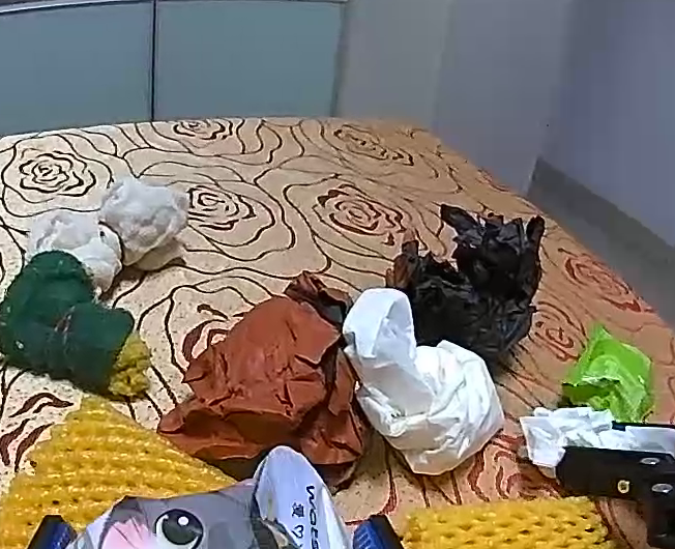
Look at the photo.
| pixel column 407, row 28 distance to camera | 105.8 cm |
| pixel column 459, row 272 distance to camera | 29.5 cm |
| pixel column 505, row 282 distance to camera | 29.0 cm |
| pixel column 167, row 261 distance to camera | 32.6 cm |
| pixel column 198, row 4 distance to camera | 100.6 cm |
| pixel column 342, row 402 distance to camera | 21.1 cm |
